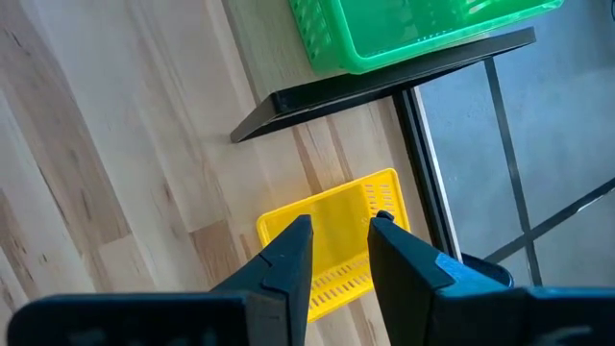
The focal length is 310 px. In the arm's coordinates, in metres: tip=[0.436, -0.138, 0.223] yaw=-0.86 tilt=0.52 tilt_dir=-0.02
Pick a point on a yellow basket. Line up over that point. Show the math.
Yellow basket: at (342, 208)
Spot straight below the gripper: (244, 194)
Gap right in the picture ~ 0.115 m
Gap up in the picture ~ -0.017 m
Picture right, in the arm's axes = (cos(yaw), sin(yaw)) = (cos(-0.86), sin(-0.86)) = (0.652, -0.758)
Picture up, in the arm's axes = (-sin(yaw), cos(yaw)) = (0.758, 0.652)
Move = gap right * picture right + gap up * picture up = 0.115 * (0.652, -0.758) + (-0.017) * (0.758, 0.652) = (0.062, -0.098) m
Goal = tip + move = (0.436, -0.138) + (0.062, -0.098) = (0.498, -0.236) m
Length of the move = sqrt(0.062**2 + (-0.098)**2) = 0.116 m
Already lined up (within 0.02 m)? 0.116 >= 0.02, so no
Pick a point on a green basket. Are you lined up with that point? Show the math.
Green basket: at (415, 30)
Spot straight below the gripper: (244, 194)
Gap right in the picture ~ 0.112 m
Gap up in the picture ~ 0.135 m
Picture right, in the arm's axes = (cos(yaw), sin(yaw)) = (cos(-0.86), sin(-0.86)) = (0.652, -0.758)
Picture up, in the arm's axes = (-sin(yaw), cos(yaw)) = (0.758, 0.652)
Move = gap right * picture right + gap up * picture up = 0.112 * (0.652, -0.758) + 0.135 * (0.758, 0.652) = (0.175, 0.003) m
Goal = tip + move = (0.436, -0.138) + (0.175, 0.003) = (0.611, -0.135) m
Length of the move = sqrt(0.175**2 + 0.003**2) = 0.175 m
Lined up (within 0.02 m)? 0.175 >= 0.02, so no
